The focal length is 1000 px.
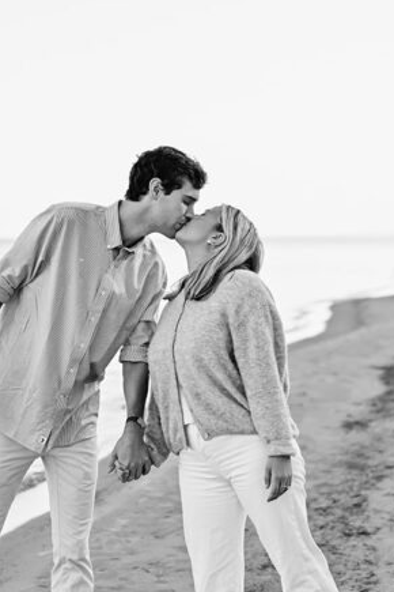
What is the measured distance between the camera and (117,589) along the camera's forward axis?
564cm

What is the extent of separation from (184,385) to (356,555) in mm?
2824

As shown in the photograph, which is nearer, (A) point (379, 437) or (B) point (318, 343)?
(A) point (379, 437)

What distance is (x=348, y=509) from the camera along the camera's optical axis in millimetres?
7137

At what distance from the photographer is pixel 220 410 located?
3.62m

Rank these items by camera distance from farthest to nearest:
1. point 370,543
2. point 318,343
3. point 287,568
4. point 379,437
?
1. point 318,343
2. point 379,437
3. point 370,543
4. point 287,568

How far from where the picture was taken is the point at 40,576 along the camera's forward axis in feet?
19.7

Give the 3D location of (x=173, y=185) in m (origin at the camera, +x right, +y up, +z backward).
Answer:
(-0.09, 0.42, -3.76)

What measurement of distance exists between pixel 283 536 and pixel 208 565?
1.16 feet

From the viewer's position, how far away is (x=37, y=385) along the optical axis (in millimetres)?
3810

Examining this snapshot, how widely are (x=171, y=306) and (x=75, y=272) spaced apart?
1.32ft

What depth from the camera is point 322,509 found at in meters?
7.17

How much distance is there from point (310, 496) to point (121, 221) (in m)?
4.27

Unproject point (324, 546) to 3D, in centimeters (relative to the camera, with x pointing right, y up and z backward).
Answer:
(76, -152, -628)

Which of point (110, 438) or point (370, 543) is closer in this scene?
point (370, 543)

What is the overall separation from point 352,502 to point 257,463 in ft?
12.8

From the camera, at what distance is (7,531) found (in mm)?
7224

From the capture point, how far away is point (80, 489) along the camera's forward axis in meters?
3.96

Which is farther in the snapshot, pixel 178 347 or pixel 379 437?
pixel 379 437

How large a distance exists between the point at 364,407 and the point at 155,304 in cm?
774

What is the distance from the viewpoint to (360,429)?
10.2 metres

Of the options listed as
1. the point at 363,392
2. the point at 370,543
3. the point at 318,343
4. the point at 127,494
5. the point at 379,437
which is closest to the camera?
the point at 370,543

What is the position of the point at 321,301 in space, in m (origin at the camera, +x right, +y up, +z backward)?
(3.82, -0.16, -31.47)
